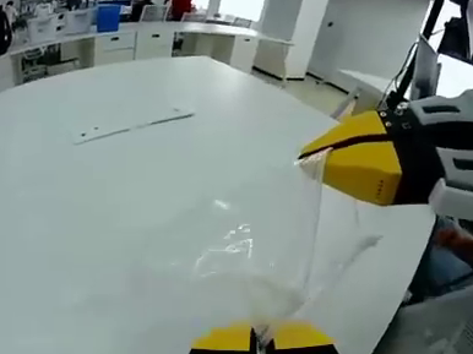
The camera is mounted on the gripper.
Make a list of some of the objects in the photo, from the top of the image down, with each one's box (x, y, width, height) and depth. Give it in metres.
1. blue storage bin: [97, 5, 23, 28], 1.409 m
2. white drawer cabinet: [135, 28, 39, 32], 1.716 m
3. white drawer cabinet: [94, 32, 42, 34], 1.558 m
4. black computer monitor: [411, 36, 29, 63], 0.681 m
5. white drawer cabinet: [229, 37, 30, 35], 2.377 m

